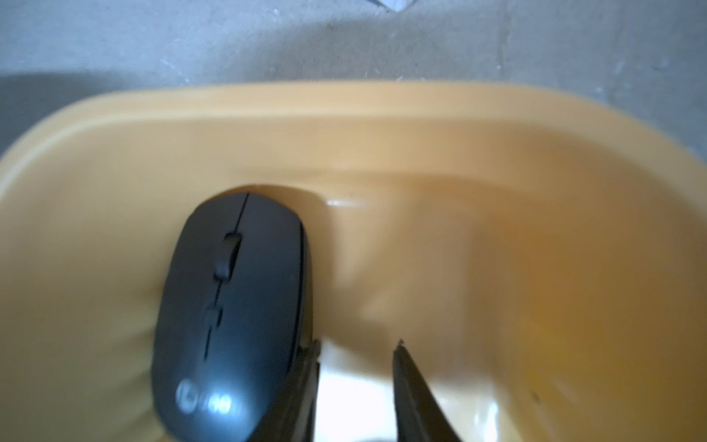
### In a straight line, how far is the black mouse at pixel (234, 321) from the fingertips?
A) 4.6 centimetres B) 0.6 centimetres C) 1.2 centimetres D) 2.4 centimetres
A

